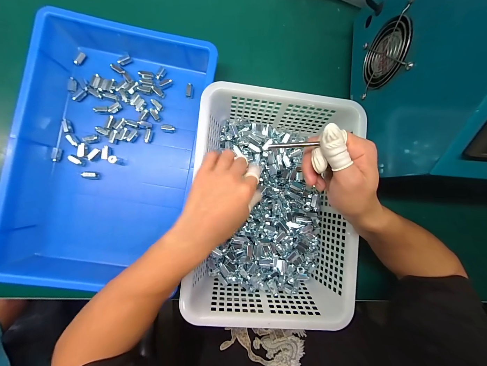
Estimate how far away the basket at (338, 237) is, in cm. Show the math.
Edge pixels: (271, 88), (271, 328)
Physical size ≈ 36.9 cm
Size in the image = 328 - 88 = 240 px
Focal length ≈ 210 px
Depth = focal length * physical size / size in the image = 210 * 36.9 / 240 = 32.3 cm
